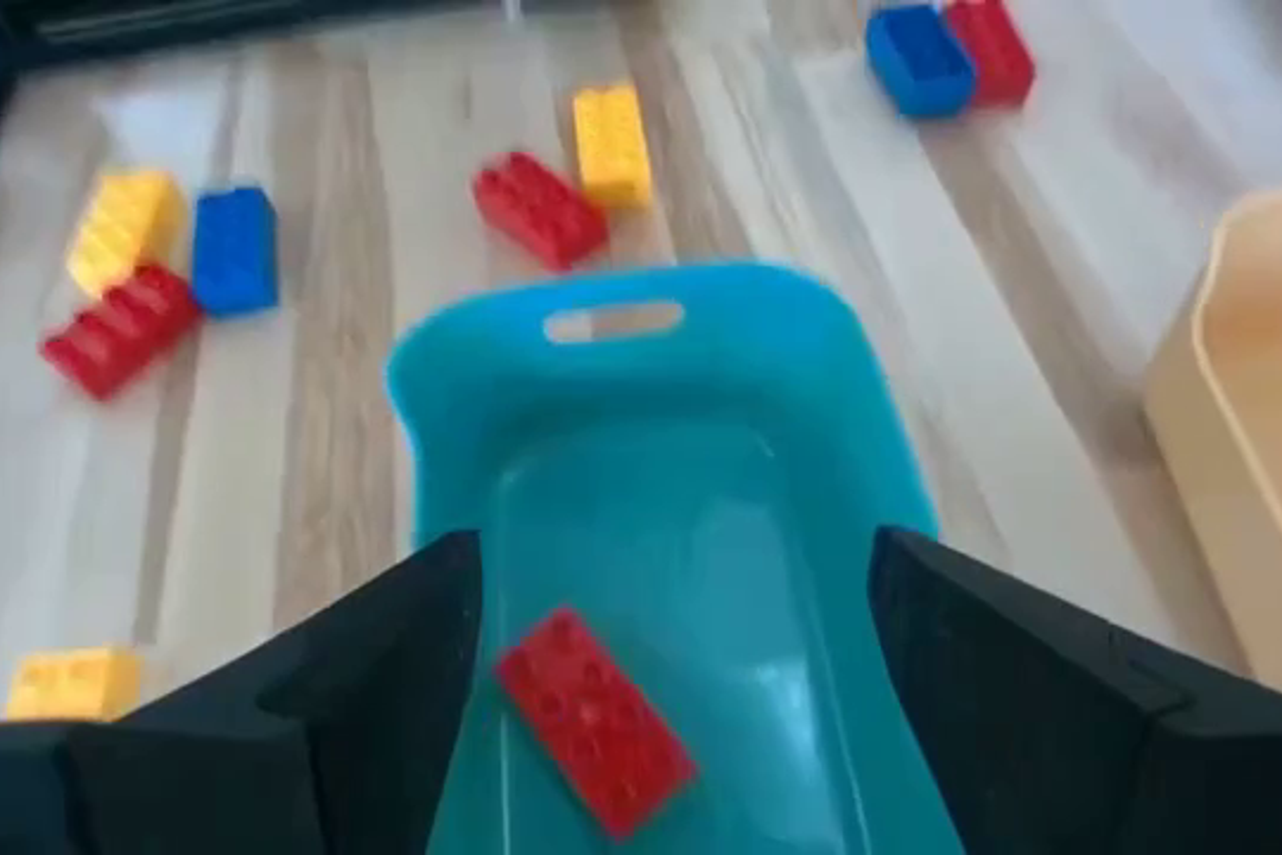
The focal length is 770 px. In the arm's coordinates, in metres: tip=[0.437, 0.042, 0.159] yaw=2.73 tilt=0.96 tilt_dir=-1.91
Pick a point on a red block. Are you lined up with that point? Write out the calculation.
Red block: at (604, 735)
Spot straight below the gripper: (690, 756)
Gap right in the image ≈ -0.026 m
Gap up in the image ≈ 0.007 m
Image right, in the arm's axes = (cos(yaw), sin(yaw)) = (cos(2.73), sin(2.73)) = (-0.916, 0.400)
Image up, in the arm's axes = (-sin(yaw), cos(yaw)) = (-0.400, -0.916)
Move = gap right · image right + gap up · image up = -0.026 · (-0.916, 0.400) + 0.007 · (-0.400, -0.916) = (0.021, -0.017) m
Goal = tip + move = (0.437, 0.042) + (0.021, -0.017) = (0.458, 0.025) m
Distance to move = √(0.021² + (-0.017)²) = 0.027 m
Lined up (within 0.02 m)? 0.027 ≥ 0.02, so no
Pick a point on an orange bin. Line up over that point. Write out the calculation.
Orange bin: at (1252, 371)
Spot straight below the gripper: (690, 756)
Gap right in the image ≈ 0.223 m
Gap up in the image ≈ 0.137 m
Image right, in the arm's axes = (cos(yaw), sin(yaw)) = (cos(2.73), sin(2.73)) = (-0.916, 0.400)
Image up, in the arm's axes = (-sin(yaw), cos(yaw)) = (-0.400, -0.916)
Move = gap right · image right + gap up · image up = 0.223 · (-0.916, 0.400) + 0.137 · (-0.400, -0.916) = (-0.259, -0.036) m
Goal = tip + move = (0.437, 0.042) + (-0.259, -0.036) = (0.178, 0.006) m
Distance to move = √((-0.259)² + (-0.036)²) = 0.261 m
Lined up before moving (within 0.02 m)? 0.261 ≥ 0.02, so no
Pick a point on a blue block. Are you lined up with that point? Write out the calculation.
Blue block: at (233, 269)
Spot straight below the gripper: (690, 756)
Gap right in the image ≈ -0.193 m
Gap up in the image ≈ 0.204 m
Image right, in the arm's axes = (cos(yaw), sin(yaw)) = (cos(2.73), sin(2.73)) = (-0.916, 0.400)
Image up, in the arm's axes = (-sin(yaw), cos(yaw)) = (-0.400, -0.916)
Move = gap right · image right + gap up · image up = -0.193 · (-0.916, 0.400) + 0.204 · (-0.400, -0.916) = (0.095, -0.264) m
Goal = tip + move = (0.437, 0.042) + (0.095, -0.264) = (0.532, -0.222) m
Distance to move = √(0.095² + (-0.264)²) = 0.281 m
Lined up (within 0.02 m)? 0.281 ≥ 0.02, so no
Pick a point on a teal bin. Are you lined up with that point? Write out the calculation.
Teal bin: at (673, 466)
Spot straight below the gripper: (690, 756)
Gap right in the image ≈ -0.001 m
Gap up in the image ≈ 0.105 m
Image right, in the arm's axes = (cos(yaw), sin(yaw)) = (cos(2.73), sin(2.73)) = (-0.916, 0.400)
Image up, in the arm's axes = (-sin(yaw), cos(yaw)) = (-0.400, -0.916)
Move = gap right · image right + gap up · image up = -0.001 · (-0.916, 0.400) + 0.105 · (-0.400, -0.916) = (-0.041, -0.097) m
Goal = tip + move = (0.437, 0.042) + (-0.041, -0.097) = (0.396, -0.055) m
Distance to move = √((-0.041)² + (-0.097)²) = 0.105 m
Lined up (within 0.02 m)? 0.105 ≥ 0.02, so no
